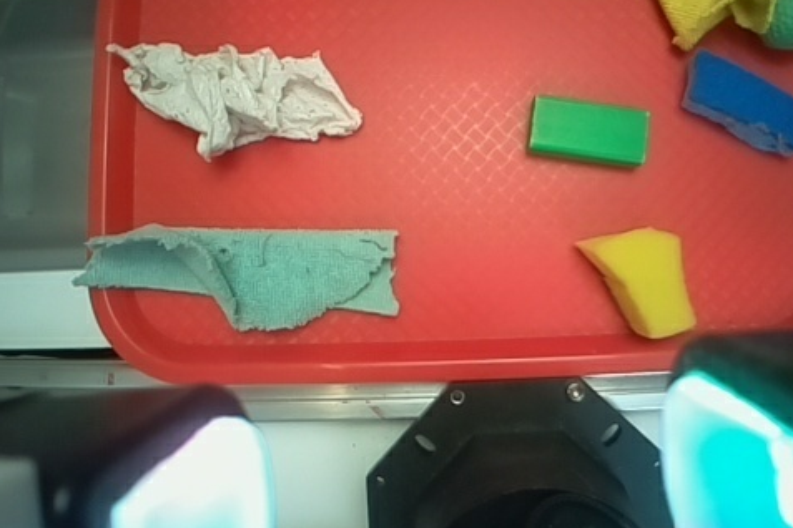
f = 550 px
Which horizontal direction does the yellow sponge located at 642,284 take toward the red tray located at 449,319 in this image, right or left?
left
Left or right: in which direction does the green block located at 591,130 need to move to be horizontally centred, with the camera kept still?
left
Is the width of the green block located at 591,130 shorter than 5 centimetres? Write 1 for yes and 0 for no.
1
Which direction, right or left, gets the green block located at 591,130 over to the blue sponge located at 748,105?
right
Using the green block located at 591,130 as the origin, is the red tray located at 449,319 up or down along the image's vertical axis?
down
